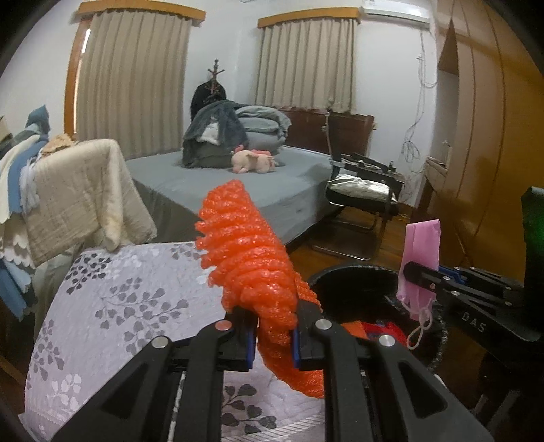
<question>What is the distance between the point at (227, 271) and the point at (176, 275), measured point to point? Answer in m.</question>
<answer>0.40 metres.</answer>
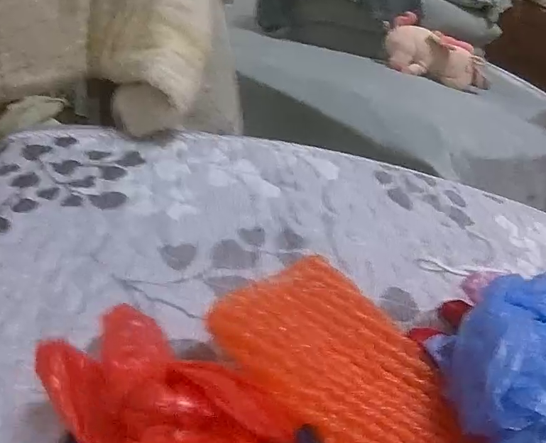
<question>What is the distance between the point at (446, 118) and the point at (59, 283), measured point to point? Answer in m.</question>
<answer>0.76 metres.</answer>
